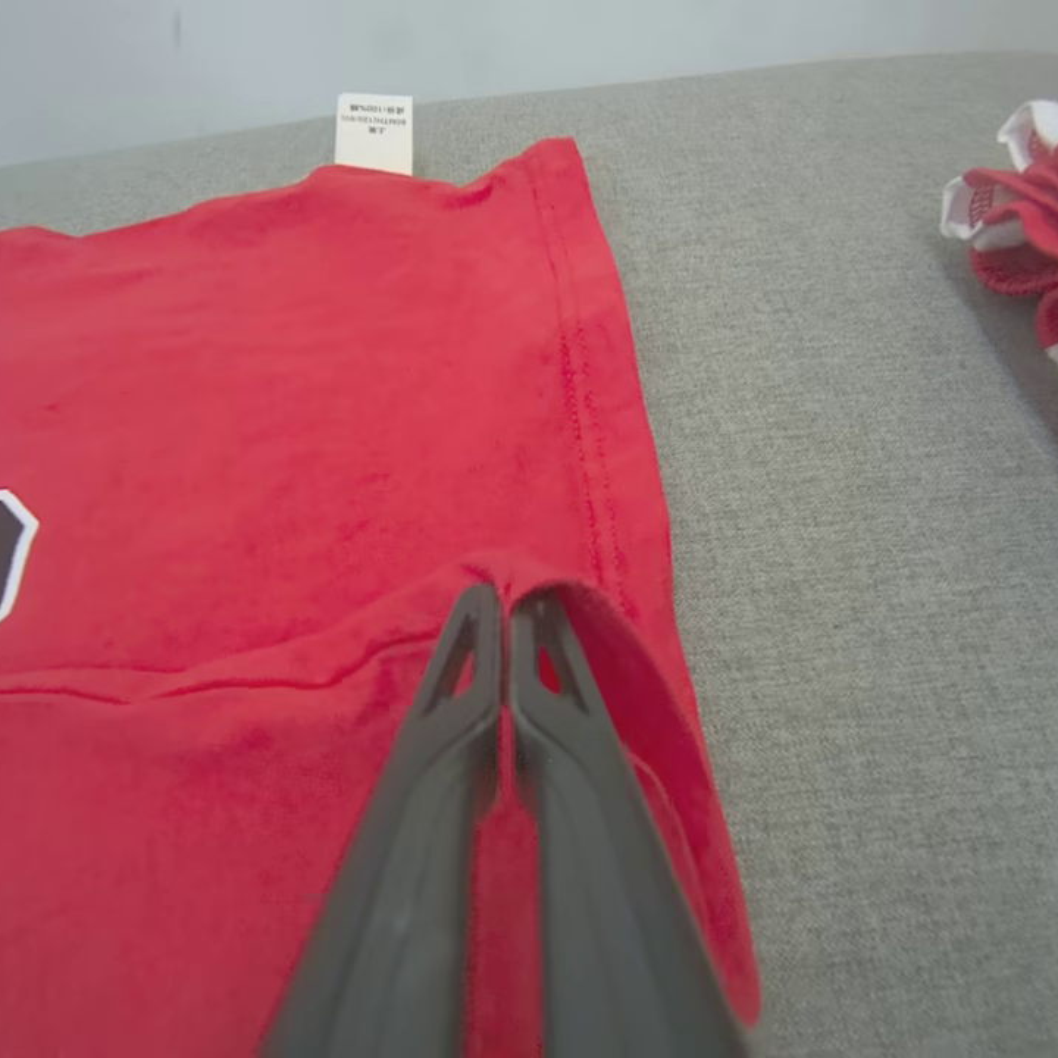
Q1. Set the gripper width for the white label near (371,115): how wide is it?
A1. 2.5 centimetres

